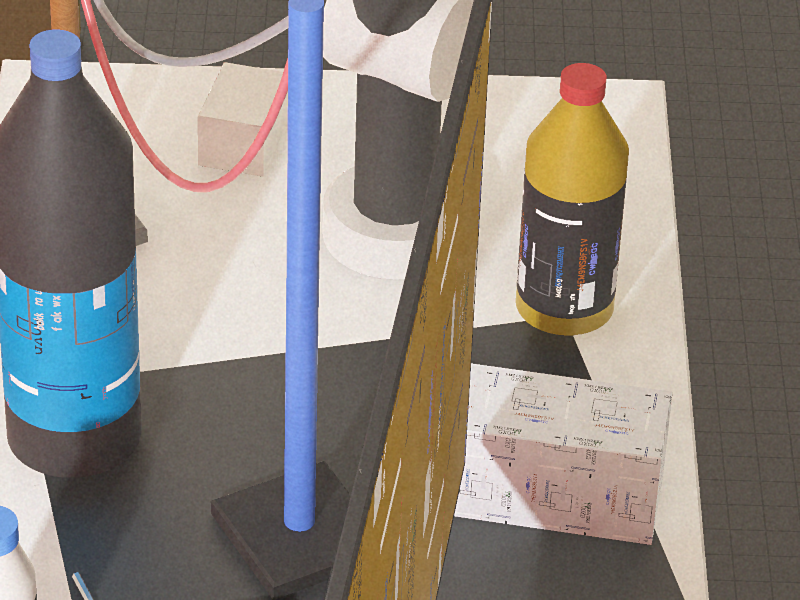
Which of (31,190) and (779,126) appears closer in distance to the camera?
(31,190)

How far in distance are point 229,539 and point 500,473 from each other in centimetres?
17.6

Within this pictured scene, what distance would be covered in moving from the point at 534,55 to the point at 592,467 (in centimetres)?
152.3

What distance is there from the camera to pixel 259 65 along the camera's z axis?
3.419 metres

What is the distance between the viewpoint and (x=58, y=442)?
201.7 cm

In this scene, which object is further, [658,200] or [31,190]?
[658,200]

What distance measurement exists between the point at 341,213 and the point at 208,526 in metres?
0.292

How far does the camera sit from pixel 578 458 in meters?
1.968

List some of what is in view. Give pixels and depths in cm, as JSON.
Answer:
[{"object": "box", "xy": [564, 454], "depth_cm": 196.8}]

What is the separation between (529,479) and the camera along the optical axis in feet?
6.520

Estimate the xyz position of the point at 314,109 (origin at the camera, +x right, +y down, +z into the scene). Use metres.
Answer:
(-0.048, -0.107, 1.774)

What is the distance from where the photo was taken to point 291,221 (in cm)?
182.7

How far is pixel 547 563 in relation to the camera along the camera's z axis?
1.990 meters

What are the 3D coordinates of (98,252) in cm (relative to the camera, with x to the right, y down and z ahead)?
(-18.4, -2.9, 192.5)

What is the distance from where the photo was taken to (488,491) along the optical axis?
78.74 inches

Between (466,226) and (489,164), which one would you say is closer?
(466,226)

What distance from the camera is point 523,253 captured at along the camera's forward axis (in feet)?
7.024

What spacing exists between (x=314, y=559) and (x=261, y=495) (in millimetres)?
66
